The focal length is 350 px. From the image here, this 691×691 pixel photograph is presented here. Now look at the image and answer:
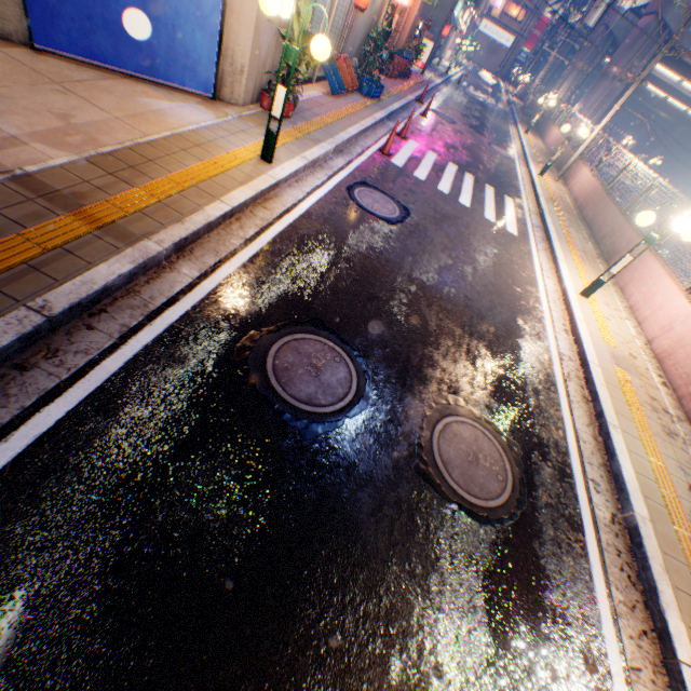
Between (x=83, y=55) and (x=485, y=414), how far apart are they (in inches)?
325

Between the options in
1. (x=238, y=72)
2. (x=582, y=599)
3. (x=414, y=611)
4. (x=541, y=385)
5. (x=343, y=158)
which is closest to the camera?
(x=414, y=611)

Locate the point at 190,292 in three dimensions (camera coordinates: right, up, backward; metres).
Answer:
(-1.73, 0.60, -3.86)

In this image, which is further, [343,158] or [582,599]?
[343,158]

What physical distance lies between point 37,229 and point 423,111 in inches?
620

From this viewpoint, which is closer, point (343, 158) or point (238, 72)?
point (238, 72)

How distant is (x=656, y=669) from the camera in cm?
317

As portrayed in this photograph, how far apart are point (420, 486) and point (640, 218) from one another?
276 inches

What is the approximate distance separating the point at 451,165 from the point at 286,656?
1307 centimetres

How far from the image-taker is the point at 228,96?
696 cm

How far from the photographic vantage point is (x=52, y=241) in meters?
3.32

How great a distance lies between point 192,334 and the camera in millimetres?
3529

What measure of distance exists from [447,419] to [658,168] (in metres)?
81.2

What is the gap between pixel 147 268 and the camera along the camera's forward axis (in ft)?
12.2

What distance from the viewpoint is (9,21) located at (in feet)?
16.8

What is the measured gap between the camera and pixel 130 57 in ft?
19.0

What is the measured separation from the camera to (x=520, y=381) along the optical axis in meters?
5.26

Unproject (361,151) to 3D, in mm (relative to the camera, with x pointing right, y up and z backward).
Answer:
(408, 5048, -9000)

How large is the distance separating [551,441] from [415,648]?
10.6ft

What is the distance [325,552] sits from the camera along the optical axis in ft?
8.97

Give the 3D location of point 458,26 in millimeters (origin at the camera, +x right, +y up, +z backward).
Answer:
(8848, 25019, -27094)

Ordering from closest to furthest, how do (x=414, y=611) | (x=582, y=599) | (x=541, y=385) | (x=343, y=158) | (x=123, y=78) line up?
1. (x=414, y=611)
2. (x=582, y=599)
3. (x=541, y=385)
4. (x=123, y=78)
5. (x=343, y=158)

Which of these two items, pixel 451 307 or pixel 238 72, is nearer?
pixel 451 307
